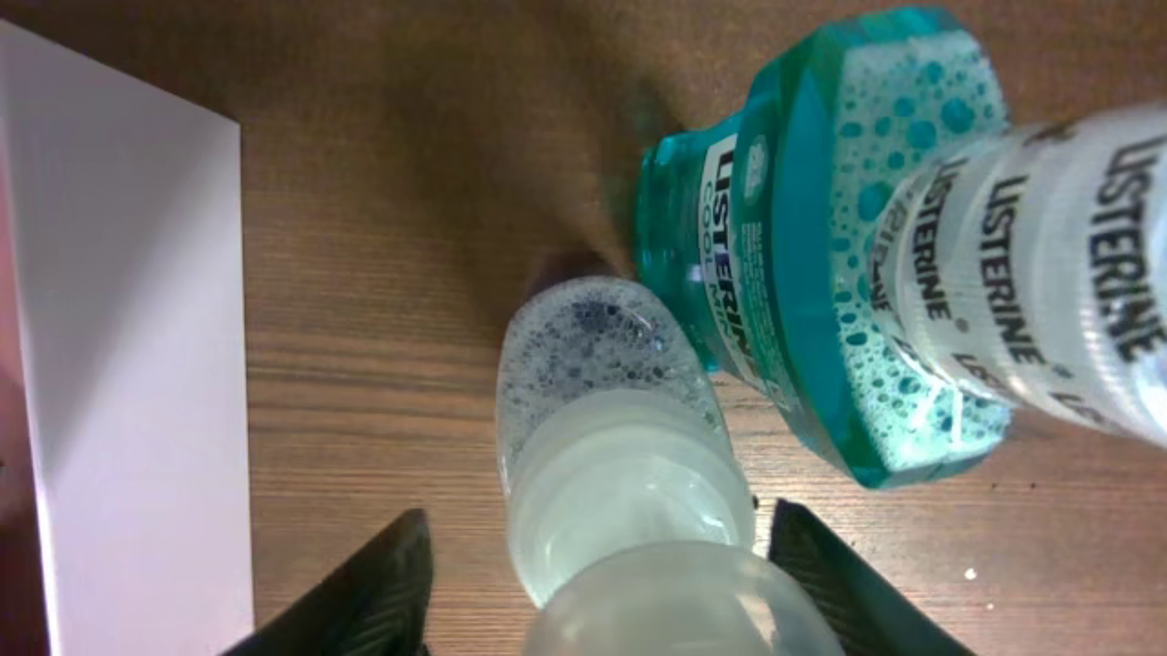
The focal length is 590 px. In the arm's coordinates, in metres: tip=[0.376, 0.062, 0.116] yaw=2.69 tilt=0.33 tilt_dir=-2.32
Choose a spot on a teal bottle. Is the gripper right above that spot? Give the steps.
Teal bottle: pixel (768, 188)
Where the gripper would land: (546, 383)
Offset right in the image ~ 0.032 m
Offset up in the image ~ 0.056 m
Image right, in the arm's axes = (cos(yaw), sin(yaw)) = (cos(2.69), sin(2.69)) = (-0.900, 0.436)
Image up, in the arm's axes = (-sin(yaw), cos(yaw)) = (-0.436, -0.900)
Move = offset right * image right + offset up * image up = 0.032 * (-0.900, 0.436) + 0.056 * (-0.436, -0.900) = (-0.053, -0.036) m
New position = tip + move = (0.376, 0.062) + (-0.053, -0.036) = (0.323, 0.026) m
Length of the move = sqrt((-0.053)**2 + (-0.036)**2) = 0.064 m
Lined up (within 0.02 m)? 0.064 >= 0.02, so no
